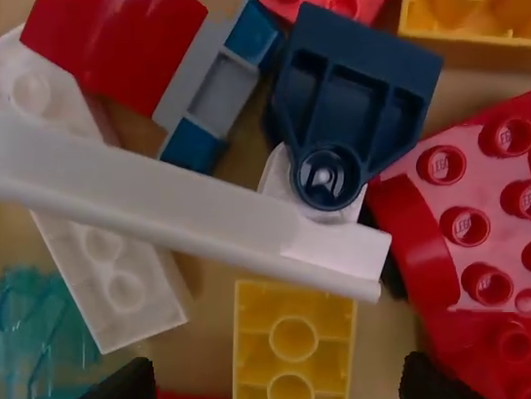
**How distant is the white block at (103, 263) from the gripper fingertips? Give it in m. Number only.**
0.062

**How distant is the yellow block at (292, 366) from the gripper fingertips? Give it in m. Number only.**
0.011

